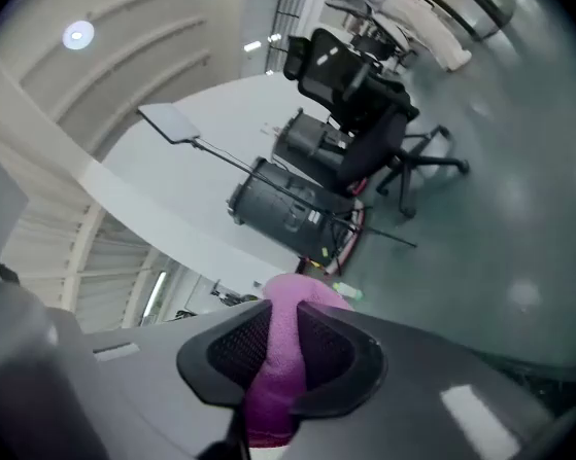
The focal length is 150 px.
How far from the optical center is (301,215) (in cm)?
118.7

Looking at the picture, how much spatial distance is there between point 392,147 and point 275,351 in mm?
733

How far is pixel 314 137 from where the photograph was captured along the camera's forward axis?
1.44 metres

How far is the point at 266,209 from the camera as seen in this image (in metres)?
1.14

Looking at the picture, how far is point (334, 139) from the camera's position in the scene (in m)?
1.49

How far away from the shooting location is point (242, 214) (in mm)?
1164

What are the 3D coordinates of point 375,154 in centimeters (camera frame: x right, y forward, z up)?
(37.6, 57.7, 32.0)

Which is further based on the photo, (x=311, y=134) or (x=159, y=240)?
(x=311, y=134)

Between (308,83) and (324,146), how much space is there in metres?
0.45

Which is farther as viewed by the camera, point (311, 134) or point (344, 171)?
point (311, 134)

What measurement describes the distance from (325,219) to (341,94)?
0.89 m

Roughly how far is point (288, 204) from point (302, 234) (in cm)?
25.7

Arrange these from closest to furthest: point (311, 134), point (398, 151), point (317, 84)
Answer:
point (398, 151) < point (317, 84) < point (311, 134)

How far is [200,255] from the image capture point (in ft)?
2.80

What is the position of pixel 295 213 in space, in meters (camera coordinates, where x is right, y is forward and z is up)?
(0.055, 1.179, 0.126)

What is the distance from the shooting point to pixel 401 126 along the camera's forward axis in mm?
512

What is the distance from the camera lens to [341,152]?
101.7cm

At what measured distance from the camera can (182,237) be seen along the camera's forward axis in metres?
0.84

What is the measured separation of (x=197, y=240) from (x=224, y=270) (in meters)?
0.24

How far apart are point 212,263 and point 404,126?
122.1 centimetres

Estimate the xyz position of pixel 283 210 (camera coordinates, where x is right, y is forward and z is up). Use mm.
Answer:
(-31, 1163, 148)

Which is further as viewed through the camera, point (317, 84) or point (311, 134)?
point (311, 134)

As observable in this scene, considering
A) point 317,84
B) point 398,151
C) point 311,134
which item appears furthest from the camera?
point 311,134
